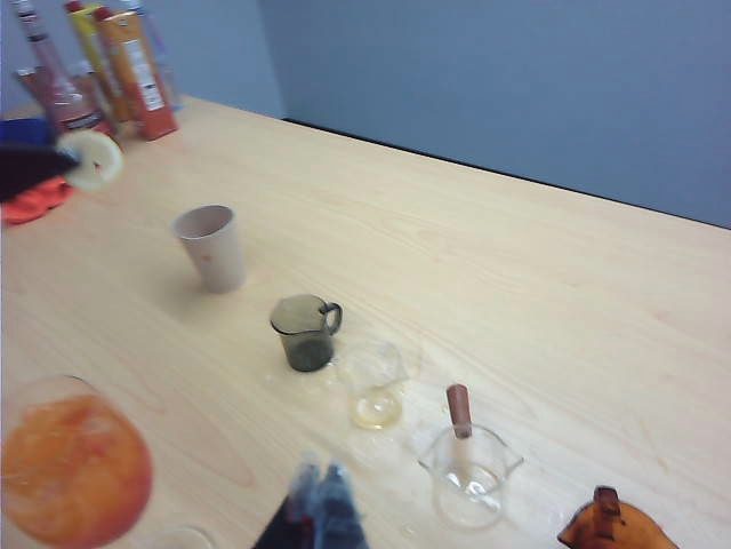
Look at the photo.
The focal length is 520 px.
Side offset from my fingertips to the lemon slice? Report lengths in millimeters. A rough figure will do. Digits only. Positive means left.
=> 218
